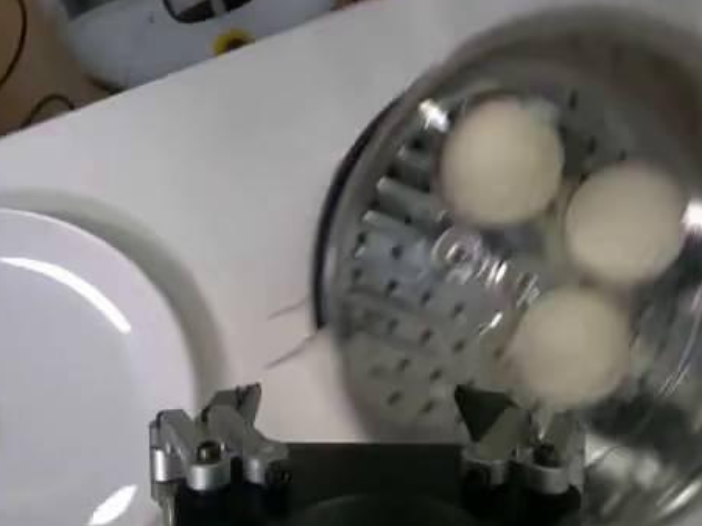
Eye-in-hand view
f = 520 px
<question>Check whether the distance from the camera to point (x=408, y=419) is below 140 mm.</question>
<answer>No</answer>
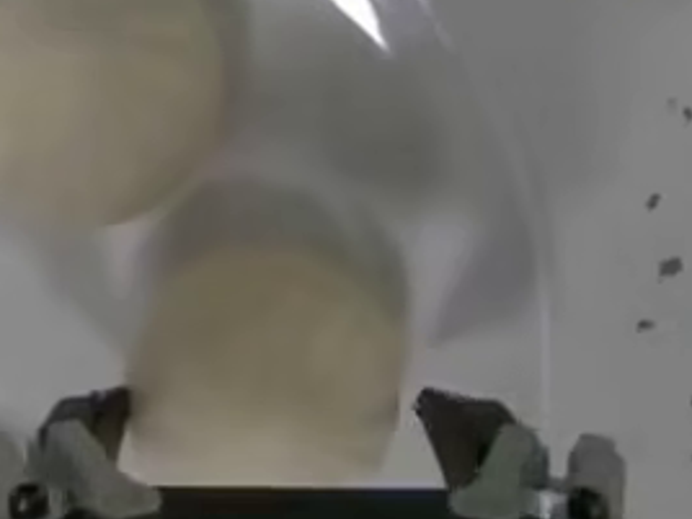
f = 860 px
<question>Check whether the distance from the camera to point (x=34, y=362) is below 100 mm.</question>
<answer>No</answer>
